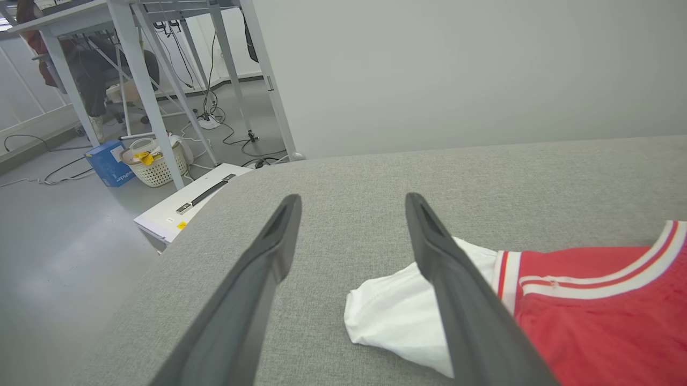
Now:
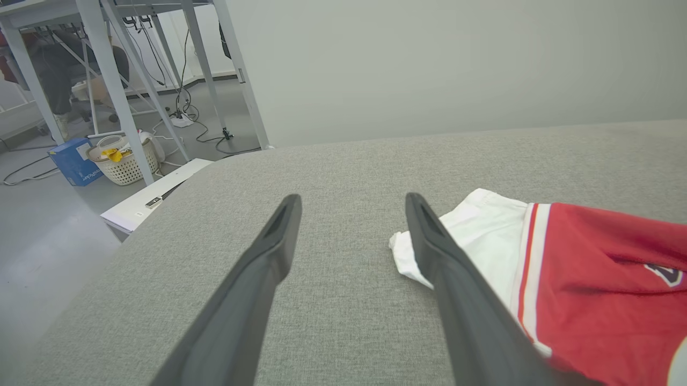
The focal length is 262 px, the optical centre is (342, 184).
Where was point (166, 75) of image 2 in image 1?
[194, 78]
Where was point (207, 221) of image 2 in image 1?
[241, 243]
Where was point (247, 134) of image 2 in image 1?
[271, 136]
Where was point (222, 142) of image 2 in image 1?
[247, 144]
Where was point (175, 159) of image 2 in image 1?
[203, 161]
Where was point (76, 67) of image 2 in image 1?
[110, 71]
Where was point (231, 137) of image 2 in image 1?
[256, 139]
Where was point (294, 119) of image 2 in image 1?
[322, 126]
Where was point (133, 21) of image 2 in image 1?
[163, 26]
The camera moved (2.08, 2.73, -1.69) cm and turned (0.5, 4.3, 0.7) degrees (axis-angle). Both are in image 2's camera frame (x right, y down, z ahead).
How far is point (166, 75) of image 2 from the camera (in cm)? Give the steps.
In image 1: (194, 78)
Lens distortion: small
Corrected for the turn = (194, 78) rotated by (-0.5, -4.3, -0.7) degrees = (166, 78)
Shift in y = 78 − 75 = 3 px, too small to triangulate
Estimated depth ≈ 216.2 cm
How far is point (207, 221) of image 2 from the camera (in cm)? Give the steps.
In image 1: (241, 243)
Lens distortion: small
Corrected for the turn = (241, 243) rotated by (-0.5, -4.3, -0.7) degrees = (218, 249)
Shift in y = 249 − 221 = 28 px
Pixels from centre = 249 − 184 = 65 px
Depth = (focal length × move down − pixels from centre × move ahead) / shift = (262 × 2.73 − 65 × (-1.69)) / 28 = (715.26 − (-109.85)) / 28 = 825.11 / 28 = 29.5 cm
